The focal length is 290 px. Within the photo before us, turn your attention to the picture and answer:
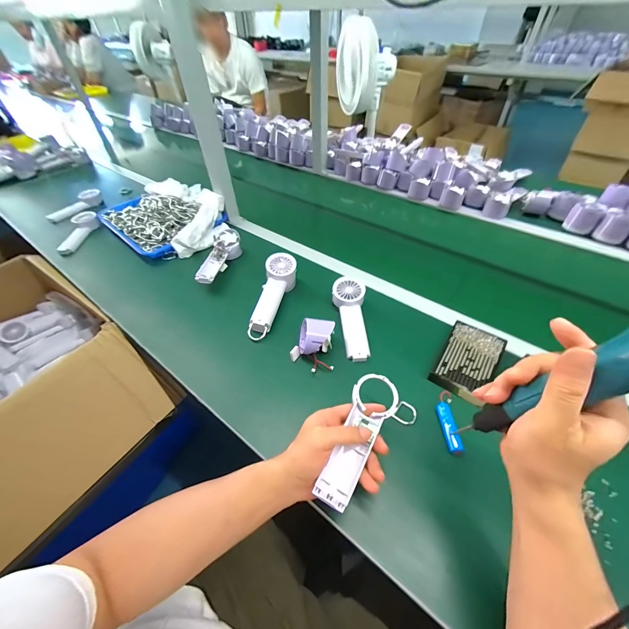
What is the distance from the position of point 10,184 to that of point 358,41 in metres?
1.46

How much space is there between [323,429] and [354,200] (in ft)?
3.31

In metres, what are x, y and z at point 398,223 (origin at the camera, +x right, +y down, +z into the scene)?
(0.326, -0.355, 1.122)

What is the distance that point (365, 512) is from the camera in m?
0.39

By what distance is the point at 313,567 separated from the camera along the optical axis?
540 mm

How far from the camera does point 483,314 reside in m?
1.12

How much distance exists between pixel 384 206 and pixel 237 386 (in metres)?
0.85

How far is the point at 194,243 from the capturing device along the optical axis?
73.0cm

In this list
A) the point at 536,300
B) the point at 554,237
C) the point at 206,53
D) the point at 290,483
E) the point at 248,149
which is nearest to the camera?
the point at 290,483

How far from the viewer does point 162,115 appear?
1545mm

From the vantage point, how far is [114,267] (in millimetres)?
762

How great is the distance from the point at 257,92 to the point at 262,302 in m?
2.12

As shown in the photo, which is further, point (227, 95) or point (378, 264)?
point (227, 95)

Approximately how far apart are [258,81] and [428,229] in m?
1.73

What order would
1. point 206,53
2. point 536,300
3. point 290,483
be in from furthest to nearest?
point 206,53, point 536,300, point 290,483

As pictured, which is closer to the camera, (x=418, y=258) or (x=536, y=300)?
(x=536, y=300)

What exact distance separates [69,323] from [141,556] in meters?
0.73

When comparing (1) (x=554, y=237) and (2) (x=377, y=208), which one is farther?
(2) (x=377, y=208)

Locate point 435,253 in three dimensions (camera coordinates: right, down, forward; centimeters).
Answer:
(47.8, -24.1, 113.5)

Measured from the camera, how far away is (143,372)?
66.8 centimetres

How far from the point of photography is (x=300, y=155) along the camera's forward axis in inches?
44.35

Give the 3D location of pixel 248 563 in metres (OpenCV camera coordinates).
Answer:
(-0.105, 0.392, 0.455)

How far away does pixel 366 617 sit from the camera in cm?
40.5
